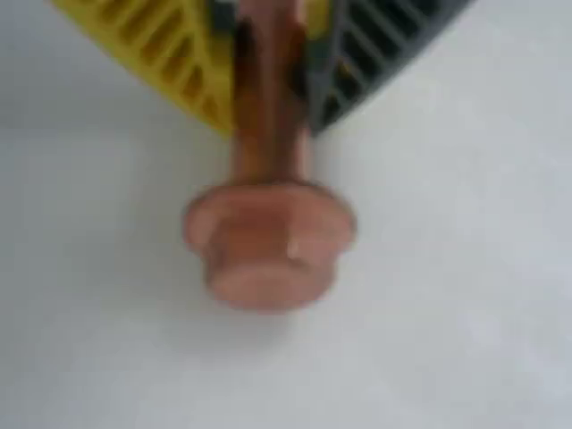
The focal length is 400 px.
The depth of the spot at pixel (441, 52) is 13.8 centimeters.
